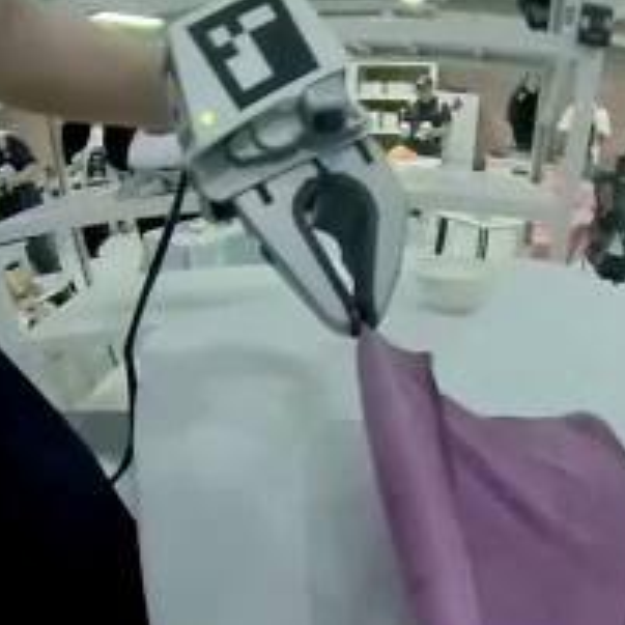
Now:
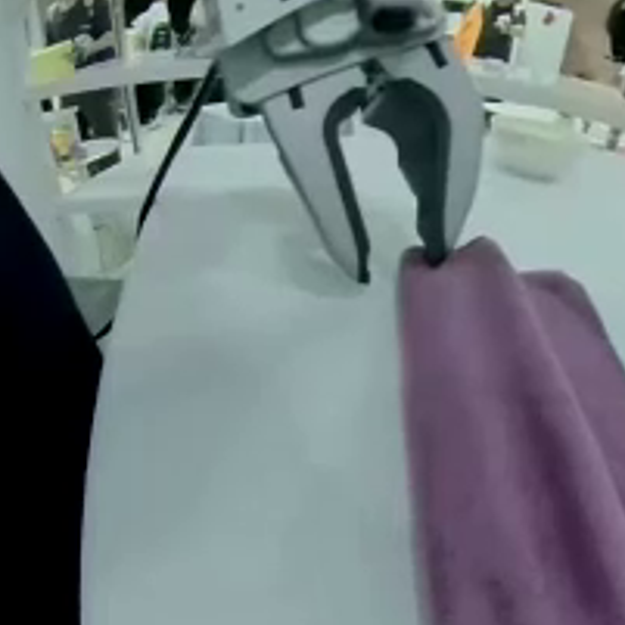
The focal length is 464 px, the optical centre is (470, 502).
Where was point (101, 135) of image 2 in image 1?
[48, 270]
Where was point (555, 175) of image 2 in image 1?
[473, 306]
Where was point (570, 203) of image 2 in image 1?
[492, 328]
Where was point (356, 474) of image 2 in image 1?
[358, 613]
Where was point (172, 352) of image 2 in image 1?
[197, 530]
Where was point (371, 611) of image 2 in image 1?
out of view
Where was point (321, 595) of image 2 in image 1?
out of view
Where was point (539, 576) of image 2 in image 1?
out of view
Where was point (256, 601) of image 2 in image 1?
out of view
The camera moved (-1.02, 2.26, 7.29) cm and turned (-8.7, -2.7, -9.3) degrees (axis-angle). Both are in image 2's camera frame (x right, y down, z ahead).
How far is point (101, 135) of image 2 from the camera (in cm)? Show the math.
In image 1: (48, 270)
Lens distortion: too large to triangulate
Estimated depth ≈ 147.8 cm
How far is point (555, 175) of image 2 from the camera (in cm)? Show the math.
In image 1: (473, 306)
Lens distortion: too large to triangulate
Estimated depth ≈ 42.5 cm
